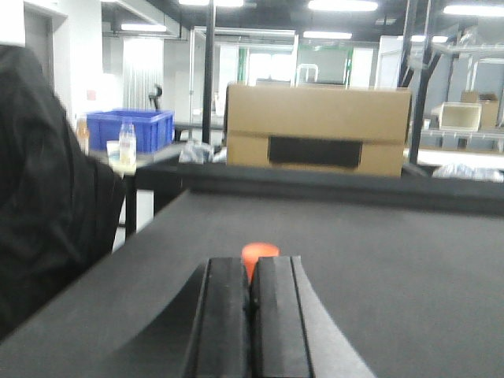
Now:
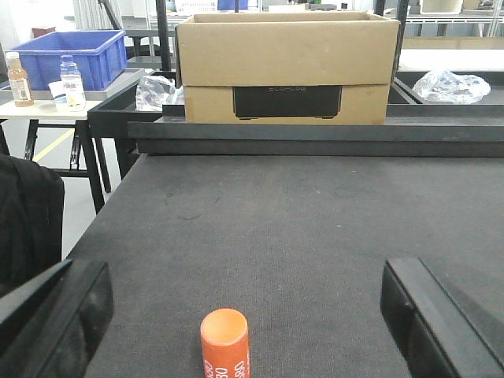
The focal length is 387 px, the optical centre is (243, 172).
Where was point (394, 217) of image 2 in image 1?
[406, 241]
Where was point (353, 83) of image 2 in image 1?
[371, 138]
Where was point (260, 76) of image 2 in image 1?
[292, 130]
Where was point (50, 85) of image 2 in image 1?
[108, 144]
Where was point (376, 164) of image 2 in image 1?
[393, 210]
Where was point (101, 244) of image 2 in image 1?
[150, 235]
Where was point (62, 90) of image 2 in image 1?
[117, 149]
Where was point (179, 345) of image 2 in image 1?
hidden
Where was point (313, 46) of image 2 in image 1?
[339, 108]
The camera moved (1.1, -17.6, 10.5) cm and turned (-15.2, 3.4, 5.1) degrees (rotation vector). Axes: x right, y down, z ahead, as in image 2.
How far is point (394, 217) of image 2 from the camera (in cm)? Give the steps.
Same point in image 1: (406, 241)
Lens distortion: small
With the camera's turn undone = (406, 241) rotated by (15.2, -3.4, -5.1) degrees = (379, 124)
Shift in y = 124 − 217 = -93 px
Pixels from centre = 124 − 172 = -48 px
Depth = (focal length × move down − pixels from centre × move ahead) ÷ shift = (387 × (-17.6) − (-48) × 10.5) ÷ (-93) = (-6811.2 − (-504)) ÷ (-93) = -6307.2 ÷ (-93) = 67.8 cm
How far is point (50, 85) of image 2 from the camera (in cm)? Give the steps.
Same point in image 1: (108, 144)
Lens distortion: small
With the camera's turn undone = (108, 144) rotated by (15.2, -3.4, -5.1) degrees = (67, 49)
Shift in y = 49 − 85 = -36 px
Pixels from centre = 49 − 172 = -123 px
Depth = (focal length × move down − pixels from centre × move ahead) ÷ shift = (387 × (-17.6) − (-123) × 10.5) ÷ (-36) = (-6811.2 − (-1291.5)) ÷ (-36) = -5519.7 ÷ (-36) = 153.3 cm
